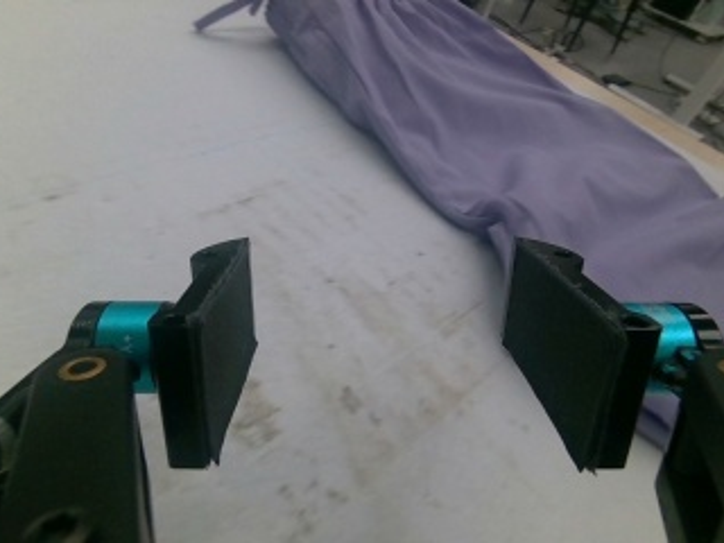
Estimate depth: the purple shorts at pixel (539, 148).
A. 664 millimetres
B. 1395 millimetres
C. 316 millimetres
C
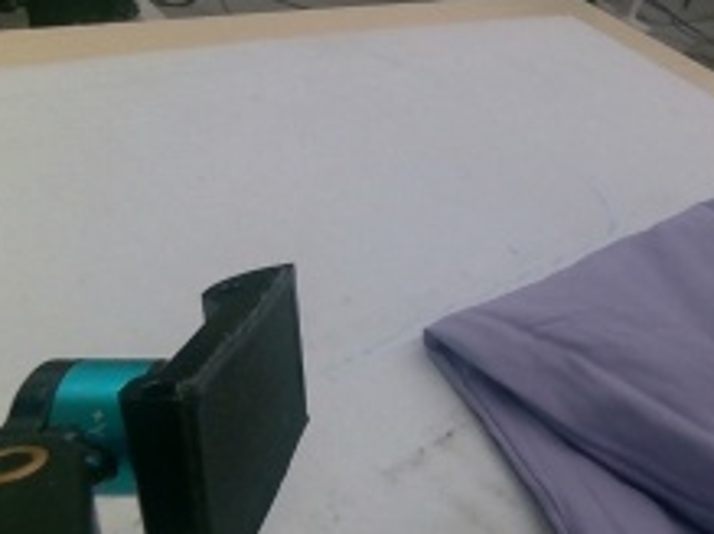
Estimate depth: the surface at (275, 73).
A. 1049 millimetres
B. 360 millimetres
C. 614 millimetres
B
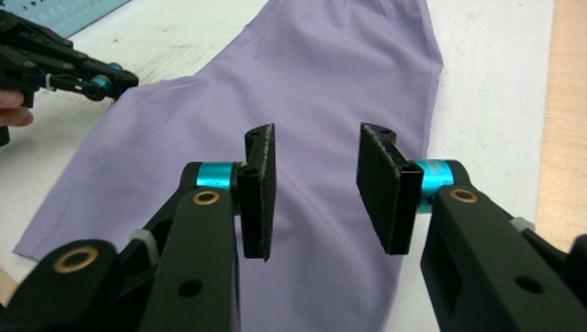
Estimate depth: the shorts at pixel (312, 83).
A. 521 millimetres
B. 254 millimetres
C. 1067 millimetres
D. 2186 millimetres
B
